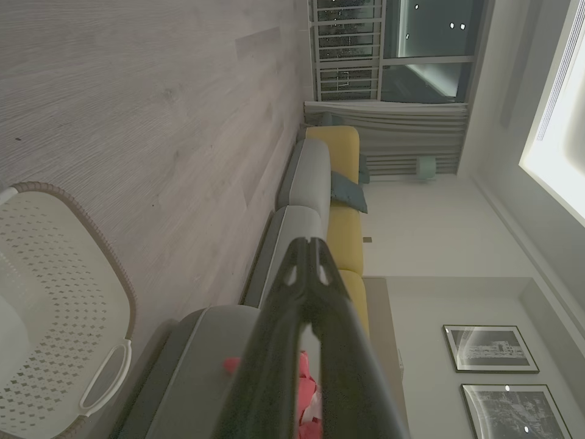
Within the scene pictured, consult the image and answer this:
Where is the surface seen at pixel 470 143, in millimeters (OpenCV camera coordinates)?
(2492, -1071, 3923)

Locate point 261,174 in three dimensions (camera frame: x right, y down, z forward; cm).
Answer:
(-19.3, -28.6, 185.9)

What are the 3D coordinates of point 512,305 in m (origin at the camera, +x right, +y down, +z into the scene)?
(2.067, 0.817, 2.613)

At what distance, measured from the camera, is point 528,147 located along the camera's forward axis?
10.057 ft

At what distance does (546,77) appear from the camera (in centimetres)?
283.2

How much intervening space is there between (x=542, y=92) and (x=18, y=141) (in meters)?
4.194

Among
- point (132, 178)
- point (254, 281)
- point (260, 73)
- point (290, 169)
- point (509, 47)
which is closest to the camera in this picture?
point (132, 178)

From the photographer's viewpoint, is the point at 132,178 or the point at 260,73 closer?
the point at 132,178

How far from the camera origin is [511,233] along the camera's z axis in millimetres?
3101

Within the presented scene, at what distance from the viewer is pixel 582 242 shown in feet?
7.852

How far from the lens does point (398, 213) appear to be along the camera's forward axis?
3.580 m

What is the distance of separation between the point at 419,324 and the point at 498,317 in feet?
2.397

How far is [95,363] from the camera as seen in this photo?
0.469 metres

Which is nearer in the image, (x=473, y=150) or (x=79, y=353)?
(x=79, y=353)

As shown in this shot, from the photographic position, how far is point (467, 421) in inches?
75.69

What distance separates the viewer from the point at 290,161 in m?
2.660

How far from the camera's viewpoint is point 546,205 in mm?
2850

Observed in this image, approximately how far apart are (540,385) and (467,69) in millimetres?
3886

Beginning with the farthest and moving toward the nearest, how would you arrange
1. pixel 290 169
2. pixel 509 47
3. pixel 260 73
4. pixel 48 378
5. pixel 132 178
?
pixel 509 47
pixel 290 169
pixel 260 73
pixel 132 178
pixel 48 378

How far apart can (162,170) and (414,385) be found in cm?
228.0

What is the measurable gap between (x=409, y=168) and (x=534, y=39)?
2069mm

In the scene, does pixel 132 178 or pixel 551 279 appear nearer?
pixel 132 178

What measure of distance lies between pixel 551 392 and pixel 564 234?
4.839 feet
